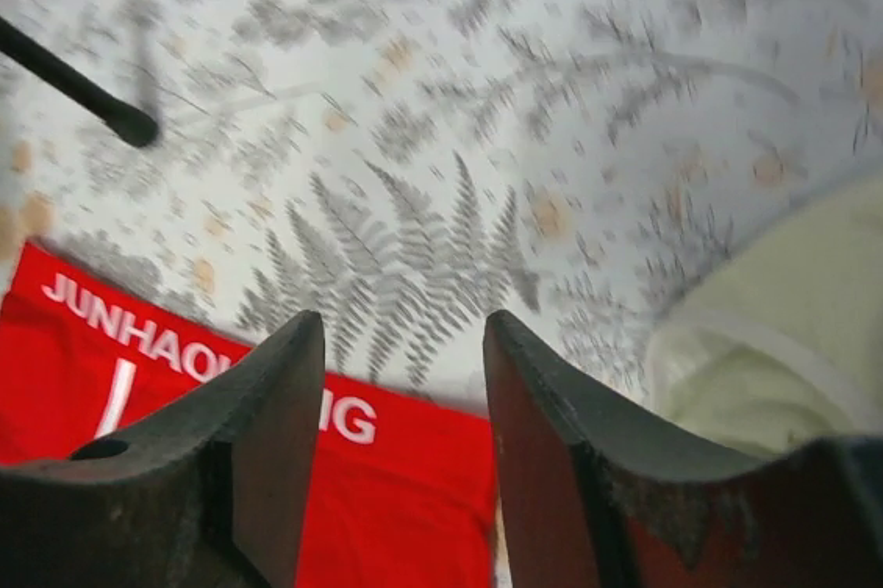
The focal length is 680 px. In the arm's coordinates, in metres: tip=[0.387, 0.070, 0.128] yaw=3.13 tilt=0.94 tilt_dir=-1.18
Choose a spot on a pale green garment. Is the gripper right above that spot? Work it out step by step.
Pale green garment: pixel (875, 324)
Spot straight below the gripper: (561, 277)
Error right in the image ≈ 0.100 m
Error up in the image ≈ -0.009 m
Image right, in the arm's axes = (cos(yaw), sin(yaw)) = (cos(3.13), sin(3.13)) = (-1.000, 0.012)
Image up, in the arm's axes = (-sin(yaw), cos(yaw)) = (-0.012, -1.000)
Move = error right × image right + error up × image up = 0.100 × (-1.000, 0.012) + (-0.009) × (-0.012, -1.000) = (-0.100, 0.010) m
Goal = tip + move = (0.387, 0.070) + (-0.100, 0.010) = (0.287, 0.080) m
Length of the move = √((-0.100)² + 0.010²) = 0.100 m
Lined up (within 0.02 m)? 0.100 ≥ 0.02, so no
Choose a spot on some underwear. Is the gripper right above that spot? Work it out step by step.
Underwear: pixel (94, 358)
Spot straight below the gripper: (561, 277)
Error right in the image ≈ -0.264 m
Error up in the image ≈ -0.055 m
Image right, in the arm's axes = (cos(yaw), sin(yaw)) = (cos(3.13), sin(3.13)) = (-1.000, 0.012)
Image up, in the arm's axes = (-sin(yaw), cos(yaw)) = (-0.012, -1.000)
Move = error right × image right + error up × image up = -0.264 × (-1.000, 0.012) + (-0.055) × (-0.012, -1.000) = (0.265, 0.052) m
Goal = tip + move = (0.387, 0.070) + (0.265, 0.052) = (0.652, 0.122) m
Length of the move = √(0.265² + 0.052²) = 0.270 m
Lined up (within 0.02 m)? 0.270 ≥ 0.02, so no
